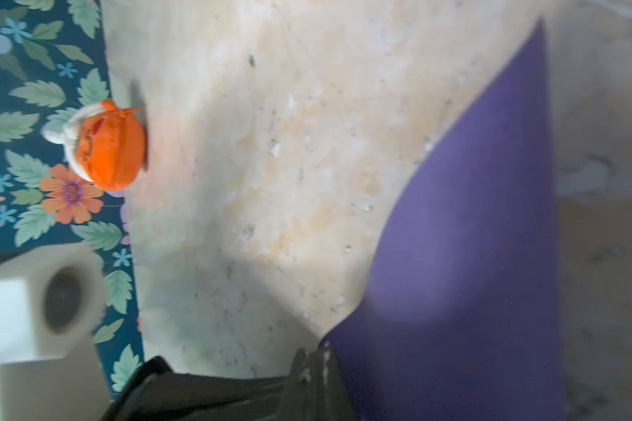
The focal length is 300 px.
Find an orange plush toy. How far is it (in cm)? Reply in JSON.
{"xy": [101, 136], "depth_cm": 31.3}
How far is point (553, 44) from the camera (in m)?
0.062
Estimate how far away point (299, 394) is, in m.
0.073
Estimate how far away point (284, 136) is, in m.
0.137
